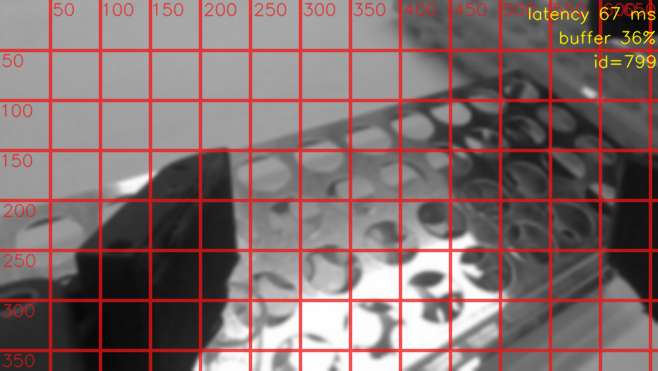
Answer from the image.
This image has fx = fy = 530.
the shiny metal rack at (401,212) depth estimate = 187 millimeters
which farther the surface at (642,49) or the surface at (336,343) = The surface at (642,49)
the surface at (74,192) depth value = 271 millimeters
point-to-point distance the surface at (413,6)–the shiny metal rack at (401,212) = 275 millimeters
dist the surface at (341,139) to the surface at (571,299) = 130 millimeters
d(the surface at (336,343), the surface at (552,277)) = 80 millimeters
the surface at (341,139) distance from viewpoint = 210 millimeters
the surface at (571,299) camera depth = 234 millimeters
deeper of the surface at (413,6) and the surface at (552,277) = The surface at (413,6)
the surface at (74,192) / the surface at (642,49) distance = 375 millimeters
